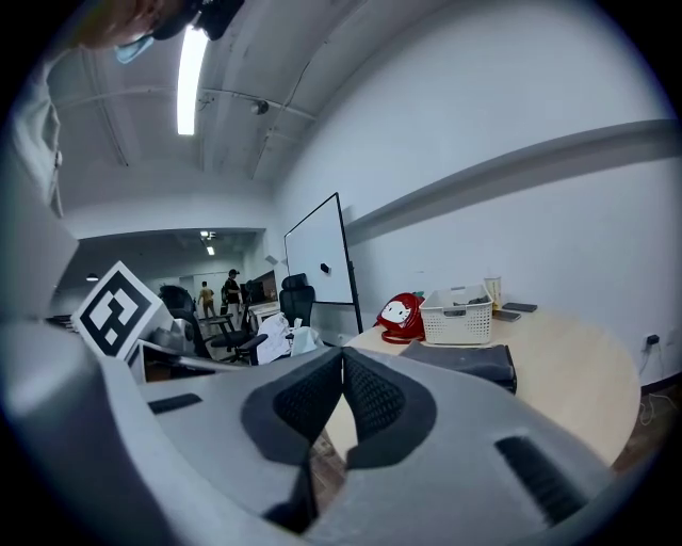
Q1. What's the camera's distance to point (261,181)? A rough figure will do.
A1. 275 cm.

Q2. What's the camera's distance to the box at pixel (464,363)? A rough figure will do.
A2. 25 cm.

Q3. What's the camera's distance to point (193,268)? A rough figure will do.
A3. 393 cm.

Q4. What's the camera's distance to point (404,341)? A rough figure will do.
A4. 57 cm.

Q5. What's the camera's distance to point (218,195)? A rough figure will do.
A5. 220 cm.

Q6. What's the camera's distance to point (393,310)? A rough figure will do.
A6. 67 cm.

